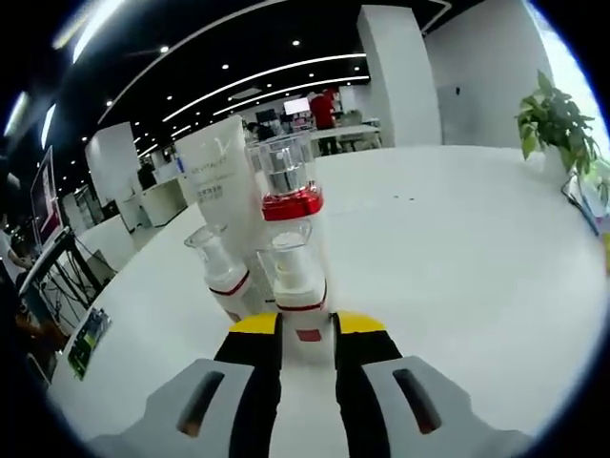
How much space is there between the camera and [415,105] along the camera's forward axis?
6.247ft

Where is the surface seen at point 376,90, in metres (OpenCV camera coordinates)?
(0.976, -1.905, 2.259)

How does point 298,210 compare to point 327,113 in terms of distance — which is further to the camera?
point 327,113

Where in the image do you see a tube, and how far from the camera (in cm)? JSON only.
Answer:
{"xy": [220, 191], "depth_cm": 12.8}

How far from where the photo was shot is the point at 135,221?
3.129m

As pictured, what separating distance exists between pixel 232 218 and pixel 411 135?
2.643 m

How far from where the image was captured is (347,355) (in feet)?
0.221

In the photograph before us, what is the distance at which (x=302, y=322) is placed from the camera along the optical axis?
100mm

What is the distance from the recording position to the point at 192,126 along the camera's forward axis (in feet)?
15.118

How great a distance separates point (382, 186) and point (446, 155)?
18.43 inches

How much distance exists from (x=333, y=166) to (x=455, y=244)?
56.8 centimetres

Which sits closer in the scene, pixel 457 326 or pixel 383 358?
pixel 383 358

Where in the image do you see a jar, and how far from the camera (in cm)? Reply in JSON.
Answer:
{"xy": [288, 189], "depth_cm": 11.6}

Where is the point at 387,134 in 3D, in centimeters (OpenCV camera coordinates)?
(108.5, -122.8, 236.5)

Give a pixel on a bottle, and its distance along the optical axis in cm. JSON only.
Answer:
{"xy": [297, 301], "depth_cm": 9.5}

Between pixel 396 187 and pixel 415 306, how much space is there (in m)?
0.334

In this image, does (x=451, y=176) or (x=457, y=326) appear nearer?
(x=457, y=326)

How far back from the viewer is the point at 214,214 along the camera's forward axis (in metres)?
0.135

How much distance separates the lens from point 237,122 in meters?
0.111

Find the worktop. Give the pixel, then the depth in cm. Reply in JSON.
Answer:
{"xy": [457, 278], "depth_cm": 18.0}

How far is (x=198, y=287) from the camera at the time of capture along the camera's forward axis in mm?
266
